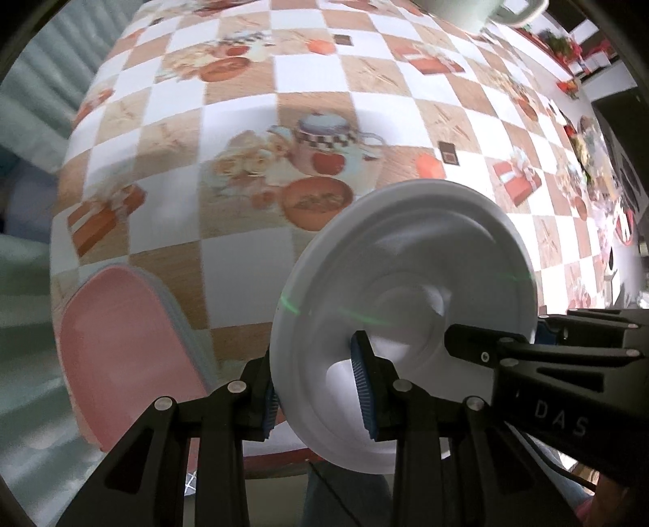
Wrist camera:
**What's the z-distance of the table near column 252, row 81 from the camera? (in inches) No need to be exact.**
7 in.

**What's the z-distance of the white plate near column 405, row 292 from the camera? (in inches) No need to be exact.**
5 in.

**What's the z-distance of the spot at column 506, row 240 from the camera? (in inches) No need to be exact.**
4 in.

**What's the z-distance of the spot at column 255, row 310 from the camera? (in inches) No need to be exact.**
6 in.

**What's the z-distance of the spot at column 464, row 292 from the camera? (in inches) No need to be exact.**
5 in.

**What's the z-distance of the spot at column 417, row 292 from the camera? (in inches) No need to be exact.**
5 in.

